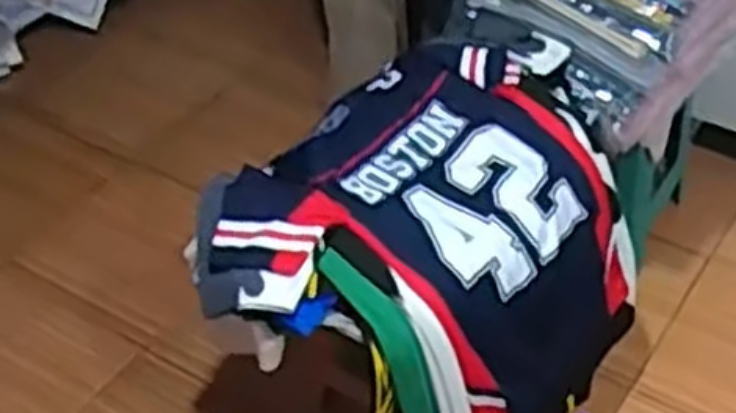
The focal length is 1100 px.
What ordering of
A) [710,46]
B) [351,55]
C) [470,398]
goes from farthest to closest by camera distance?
[351,55]
[710,46]
[470,398]

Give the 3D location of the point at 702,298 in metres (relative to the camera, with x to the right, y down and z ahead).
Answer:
(0.643, 0.176, 2.095)

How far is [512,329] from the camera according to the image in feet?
5.026

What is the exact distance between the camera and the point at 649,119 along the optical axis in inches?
68.67

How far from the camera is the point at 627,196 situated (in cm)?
193.1

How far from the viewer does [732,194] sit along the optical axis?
7.404ft

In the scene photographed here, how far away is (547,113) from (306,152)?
1.191ft

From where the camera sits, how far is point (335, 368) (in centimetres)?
181.4

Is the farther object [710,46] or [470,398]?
[710,46]

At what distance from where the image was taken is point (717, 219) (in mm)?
2220

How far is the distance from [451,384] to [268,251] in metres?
0.299

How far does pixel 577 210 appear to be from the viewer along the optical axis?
1.594m

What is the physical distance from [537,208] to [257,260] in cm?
40.2

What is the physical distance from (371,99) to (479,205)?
27.0 cm

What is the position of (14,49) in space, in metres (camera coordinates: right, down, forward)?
(-0.805, -0.360, 2.565)

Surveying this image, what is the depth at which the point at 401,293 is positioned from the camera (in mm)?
1426

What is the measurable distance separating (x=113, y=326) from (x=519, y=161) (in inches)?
33.39

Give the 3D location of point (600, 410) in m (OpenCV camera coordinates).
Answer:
(0.392, 0.344, 1.845)

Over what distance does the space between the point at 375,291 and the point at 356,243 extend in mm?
71

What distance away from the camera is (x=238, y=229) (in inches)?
57.44

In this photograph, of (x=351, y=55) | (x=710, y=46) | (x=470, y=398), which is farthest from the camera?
(x=351, y=55)
